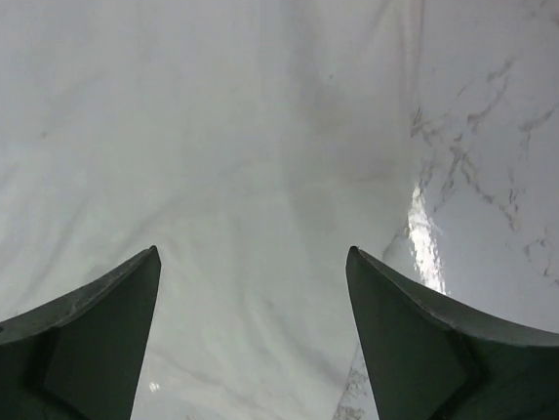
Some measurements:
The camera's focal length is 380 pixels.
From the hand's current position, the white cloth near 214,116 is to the left.
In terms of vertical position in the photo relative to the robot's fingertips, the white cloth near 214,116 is further up.
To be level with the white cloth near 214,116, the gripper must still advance 13cm.
